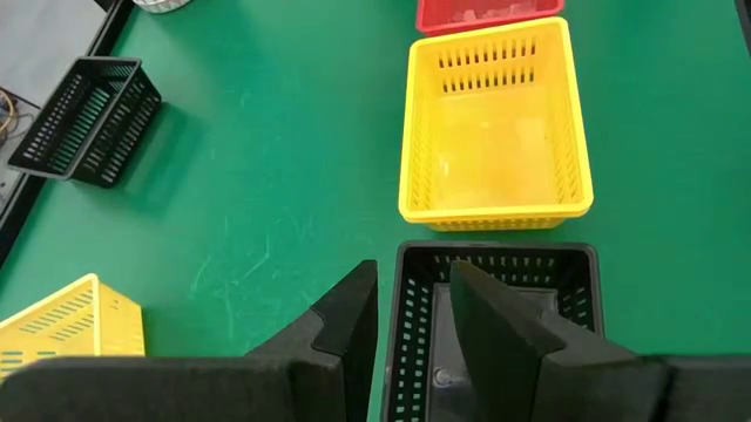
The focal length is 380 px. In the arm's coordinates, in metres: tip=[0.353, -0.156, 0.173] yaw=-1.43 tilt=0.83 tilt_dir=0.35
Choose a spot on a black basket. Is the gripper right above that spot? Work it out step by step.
Black basket: at (552, 271)
Spot straight below the gripper: (451, 350)
Error right in the image ≈ 0.068 m
Error up in the image ≈ 0.041 m
Image right, in the arm's axes = (cos(yaw), sin(yaw)) = (cos(-1.43), sin(-1.43)) = (0.140, -0.990)
Image up, in the arm's axes = (-sin(yaw), cos(yaw)) = (0.990, 0.140)
Move = error right * image right + error up * image up = 0.068 * (0.140, -0.990) + 0.041 * (0.990, 0.140) = (0.050, -0.062) m
Goal = tip + move = (0.353, -0.156) + (0.050, -0.062) = (0.403, -0.218) m
Length of the move = sqrt(0.050^2 + (-0.062)^2) = 0.080 m
Lined up (within 0.02 m)? 0.080 >= 0.02, so no
